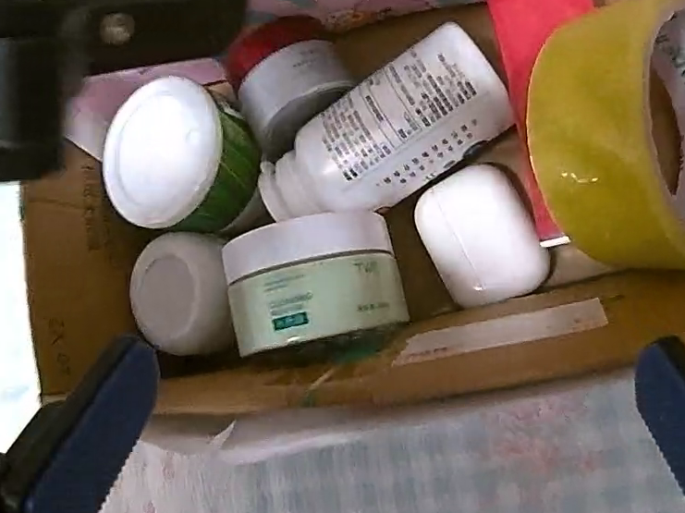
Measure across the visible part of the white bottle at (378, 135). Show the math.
Physical size ≈ 4.8 cm
Opposite edges: (347, 91), (417, 191)
Apparent size = √((417 - 347)² + (191 - 91)²) = 122 px
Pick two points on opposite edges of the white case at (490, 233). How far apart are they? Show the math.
Physical size ≈ 4.3 cm
Opposite edges: (432, 263), (529, 214)
Apparent size = √((529 - 432)² + (263 - 214)²) = 109 px
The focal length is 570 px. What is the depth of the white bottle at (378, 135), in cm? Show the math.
Distance = focal length · physical size / apparent size = 570 · 4.8 / 122 = 22.4 cm
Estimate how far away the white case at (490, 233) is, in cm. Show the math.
Distance = focal length · physical size / apparent size = 570 · 4.3 / 109 = 22.5 cm
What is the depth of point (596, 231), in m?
0.169
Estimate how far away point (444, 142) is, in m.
0.218
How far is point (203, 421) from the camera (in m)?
0.168
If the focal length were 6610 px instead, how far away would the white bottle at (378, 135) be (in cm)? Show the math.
Distance = focal length · physical size / apparent size = 6610 · 4.8 / 122 = 260.1 cm
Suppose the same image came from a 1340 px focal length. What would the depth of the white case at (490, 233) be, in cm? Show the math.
Distance = focal length · physical size / apparent size = 1340 · 4.3 / 109 = 52.9 cm
